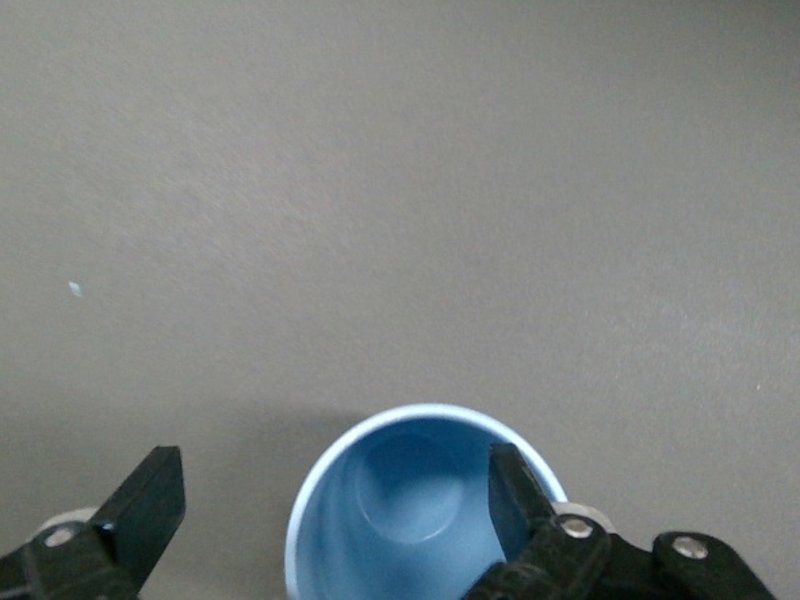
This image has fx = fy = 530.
Where does the light-blue cup sit relative to the end effector, in its frame, along all three axes?
Options: 1.8 centimetres to the right, 5.5 centimetres down, 6.9 centimetres forward | 1.8 centimetres to the right, 5.5 centimetres up, 6.9 centimetres forward
1.8 centimetres to the right, 5.5 centimetres down, 6.9 centimetres forward
